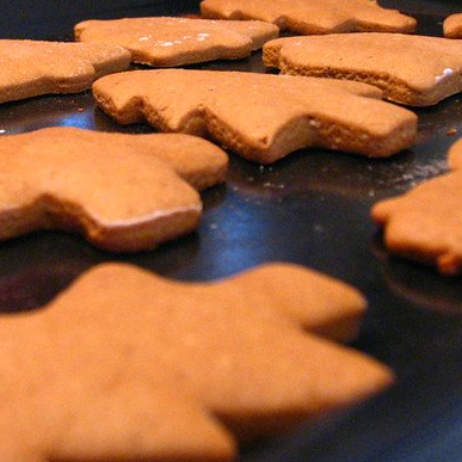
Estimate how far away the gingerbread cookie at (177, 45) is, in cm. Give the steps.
Edges: (73, 36), (277, 36)
Real size ≈ 7.6 cm
Size in pixels = 277 − 73 = 204 px
Focal length ≈ 1120 px
Distance from the camera = focal length × real size / size in pixels = 1120 × 7.6 / 204 = 41.7 cm
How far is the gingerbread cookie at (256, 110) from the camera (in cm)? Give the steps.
Edges: (96, 104), (417, 132)
Real size ≈ 9.3 cm
Size in pixels = √((417 − 96)² + (132 − 104)²) = 322 px
Distance from the camera = focal length × real size / size in pixels = 1120 × 9.3 / 322 = 32.3 cm
